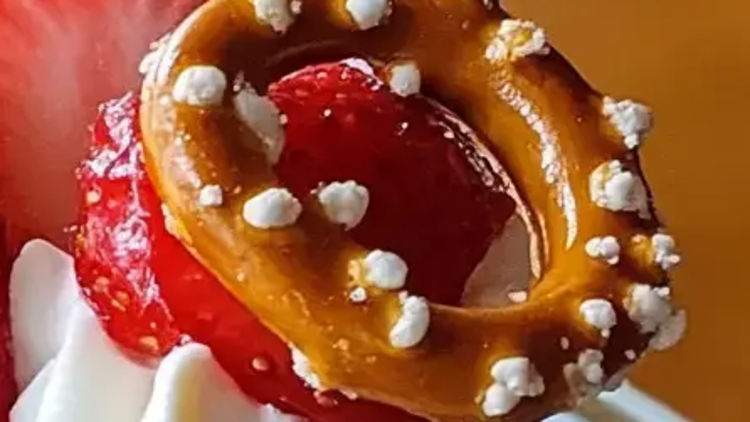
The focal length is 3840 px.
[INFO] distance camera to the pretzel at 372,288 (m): 0.28
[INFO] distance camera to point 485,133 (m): 0.30
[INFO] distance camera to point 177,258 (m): 0.29
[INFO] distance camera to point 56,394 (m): 0.29
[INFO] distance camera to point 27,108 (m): 0.31
